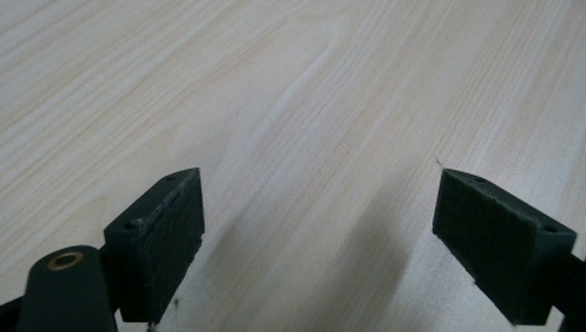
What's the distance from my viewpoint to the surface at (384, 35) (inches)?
approximately 6.2 in
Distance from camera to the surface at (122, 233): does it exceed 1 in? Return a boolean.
true
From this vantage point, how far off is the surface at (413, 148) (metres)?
approximately 0.132 m
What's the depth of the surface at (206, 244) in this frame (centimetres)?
approximately 11.5 cm
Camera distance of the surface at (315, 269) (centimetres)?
approximately 11.2 cm
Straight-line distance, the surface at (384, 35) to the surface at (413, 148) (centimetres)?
approximately 6.7 cm
